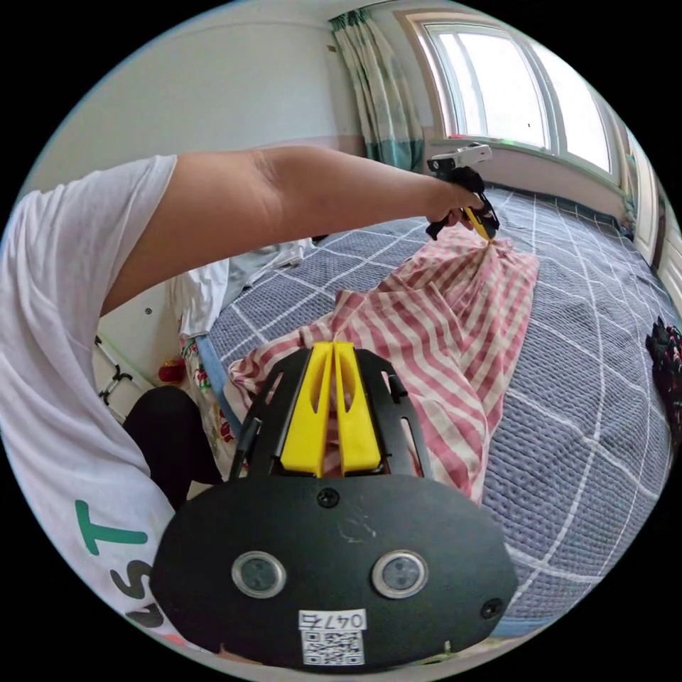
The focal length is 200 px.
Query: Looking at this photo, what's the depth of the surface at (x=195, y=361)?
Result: 338 mm
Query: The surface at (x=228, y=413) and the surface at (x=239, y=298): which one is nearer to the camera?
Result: The surface at (x=228, y=413)
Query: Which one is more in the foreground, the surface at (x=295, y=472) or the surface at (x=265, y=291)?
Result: The surface at (x=295, y=472)
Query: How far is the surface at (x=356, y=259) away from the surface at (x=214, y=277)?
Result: 373 mm
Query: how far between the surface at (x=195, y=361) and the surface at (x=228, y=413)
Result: 185 mm
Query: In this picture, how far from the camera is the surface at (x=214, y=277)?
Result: 445 mm
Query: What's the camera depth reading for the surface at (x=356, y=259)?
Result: 460 mm
